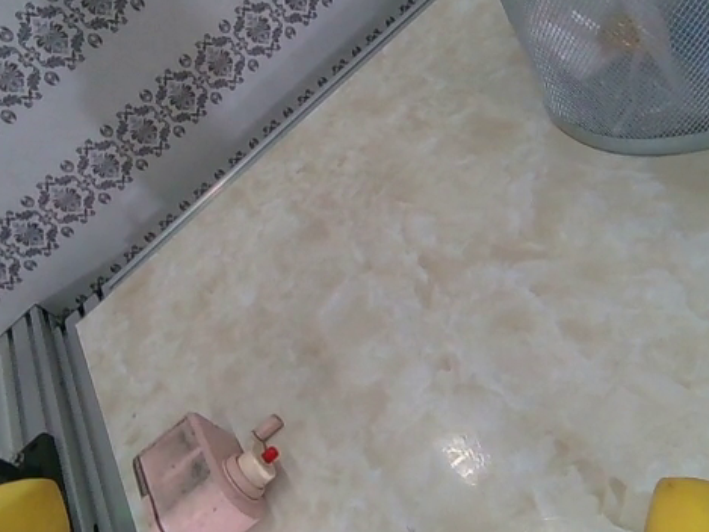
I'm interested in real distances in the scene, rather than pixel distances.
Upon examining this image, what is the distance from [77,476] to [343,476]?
27.7 centimetres

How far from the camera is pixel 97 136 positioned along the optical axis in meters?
0.672

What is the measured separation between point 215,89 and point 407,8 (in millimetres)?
277

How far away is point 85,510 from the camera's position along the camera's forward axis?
19.46 inches

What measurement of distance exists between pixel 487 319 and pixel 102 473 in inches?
14.29

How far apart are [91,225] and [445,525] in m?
0.564

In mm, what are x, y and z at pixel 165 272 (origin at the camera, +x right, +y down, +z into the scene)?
(-201, 7, 633)

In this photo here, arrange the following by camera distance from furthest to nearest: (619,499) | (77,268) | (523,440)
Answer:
1. (77,268)
2. (523,440)
3. (619,499)

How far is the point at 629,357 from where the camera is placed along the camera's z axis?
1.150 feet

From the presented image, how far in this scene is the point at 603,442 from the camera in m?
0.330

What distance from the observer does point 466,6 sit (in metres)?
0.650

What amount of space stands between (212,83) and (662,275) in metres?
0.542

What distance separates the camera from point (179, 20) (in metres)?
0.657

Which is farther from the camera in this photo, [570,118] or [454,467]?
[570,118]

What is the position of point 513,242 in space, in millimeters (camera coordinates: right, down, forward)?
(117, -17, 439)

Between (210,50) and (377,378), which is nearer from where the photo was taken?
(377,378)

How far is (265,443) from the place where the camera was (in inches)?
17.28

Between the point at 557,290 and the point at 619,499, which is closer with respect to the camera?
the point at 619,499

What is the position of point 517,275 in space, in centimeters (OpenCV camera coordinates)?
(11.5, 0.7, 42.1)

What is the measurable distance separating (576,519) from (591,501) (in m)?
0.013

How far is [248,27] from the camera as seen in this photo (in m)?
0.699

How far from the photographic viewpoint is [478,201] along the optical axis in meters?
0.478

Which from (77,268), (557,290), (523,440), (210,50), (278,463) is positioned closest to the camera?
(523,440)
